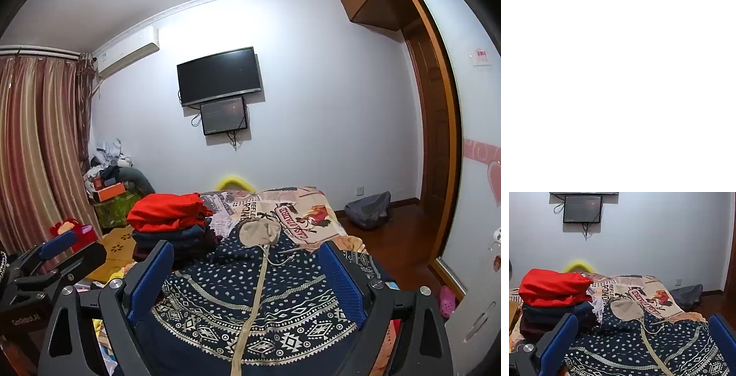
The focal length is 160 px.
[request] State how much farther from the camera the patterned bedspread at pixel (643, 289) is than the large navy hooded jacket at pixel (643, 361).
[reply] 0.60 m
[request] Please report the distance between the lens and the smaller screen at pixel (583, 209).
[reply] 1.44 m
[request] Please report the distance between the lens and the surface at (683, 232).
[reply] 1.80 m
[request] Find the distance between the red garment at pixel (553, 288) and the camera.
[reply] 0.46 m
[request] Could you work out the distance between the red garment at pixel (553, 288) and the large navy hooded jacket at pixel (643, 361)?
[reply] 0.34 m
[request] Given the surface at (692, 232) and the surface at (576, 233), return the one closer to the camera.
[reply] the surface at (576, 233)
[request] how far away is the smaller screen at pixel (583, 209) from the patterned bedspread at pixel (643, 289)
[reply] 1.05 m
